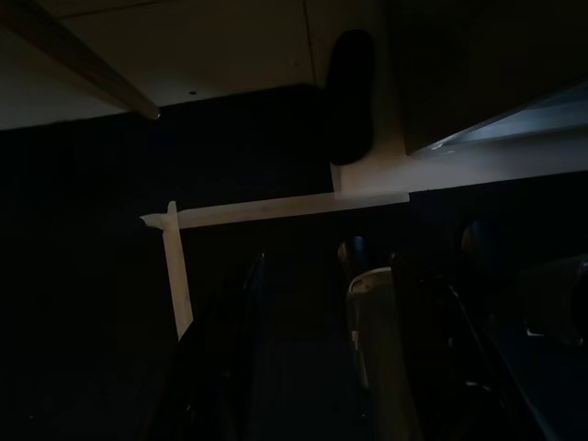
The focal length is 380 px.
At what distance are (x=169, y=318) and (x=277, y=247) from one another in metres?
0.20

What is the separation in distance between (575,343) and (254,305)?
0.37m

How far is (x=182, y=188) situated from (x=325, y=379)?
0.36 metres

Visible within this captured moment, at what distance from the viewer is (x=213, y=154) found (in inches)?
21.88

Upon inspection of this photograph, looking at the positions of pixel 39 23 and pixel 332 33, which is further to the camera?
pixel 332 33

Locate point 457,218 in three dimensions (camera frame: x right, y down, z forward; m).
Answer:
(0.240, -0.002, 0.553)

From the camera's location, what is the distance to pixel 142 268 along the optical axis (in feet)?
1.85

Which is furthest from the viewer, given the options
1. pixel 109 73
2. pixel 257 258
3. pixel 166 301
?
pixel 166 301

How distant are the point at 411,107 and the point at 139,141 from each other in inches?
15.58

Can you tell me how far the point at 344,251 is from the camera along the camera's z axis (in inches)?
21.42

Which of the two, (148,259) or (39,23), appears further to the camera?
(148,259)

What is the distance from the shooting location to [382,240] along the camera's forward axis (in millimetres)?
555

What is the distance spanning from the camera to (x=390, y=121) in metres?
0.56

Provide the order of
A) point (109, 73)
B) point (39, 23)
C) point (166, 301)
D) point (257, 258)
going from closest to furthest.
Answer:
point (257, 258) → point (39, 23) → point (109, 73) → point (166, 301)

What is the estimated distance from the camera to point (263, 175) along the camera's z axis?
21.84 inches

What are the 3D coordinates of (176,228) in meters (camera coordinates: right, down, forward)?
(-0.180, 0.013, 0.559)

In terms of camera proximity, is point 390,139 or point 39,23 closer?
point 39,23

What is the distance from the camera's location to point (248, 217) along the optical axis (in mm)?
555

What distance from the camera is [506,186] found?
55.1 cm

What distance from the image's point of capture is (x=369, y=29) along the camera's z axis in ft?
1.82

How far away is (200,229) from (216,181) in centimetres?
7.5

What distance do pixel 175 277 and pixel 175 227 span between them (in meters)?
0.08

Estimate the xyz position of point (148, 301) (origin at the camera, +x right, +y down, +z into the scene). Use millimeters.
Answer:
(-226, 125, 566)
